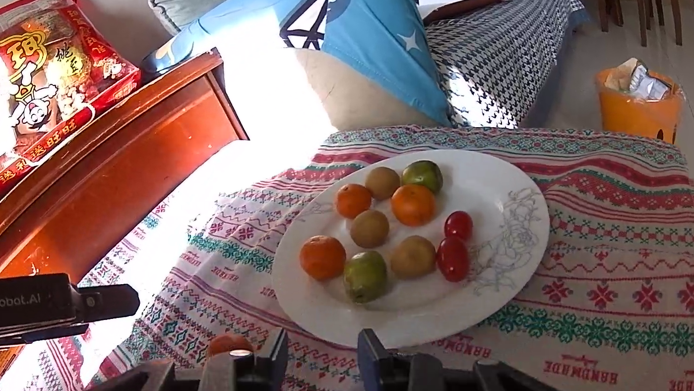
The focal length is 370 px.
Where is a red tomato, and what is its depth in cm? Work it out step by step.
Pixel: (452, 253)
Endpoints: (436, 259), (469, 259)
Span in pixels = 469 - 436 = 33 px
Real span ~ 2.0 cm
Depth = focal length * real span / span in pixels = 370 * 2.0 / 33 = 22.4 cm
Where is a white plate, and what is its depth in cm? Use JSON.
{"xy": [507, 206], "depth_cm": 23.4}
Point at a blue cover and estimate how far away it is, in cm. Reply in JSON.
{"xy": [339, 2], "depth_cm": 32.2}
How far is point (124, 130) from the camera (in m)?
0.429
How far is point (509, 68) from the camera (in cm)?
56.4
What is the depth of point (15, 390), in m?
0.312
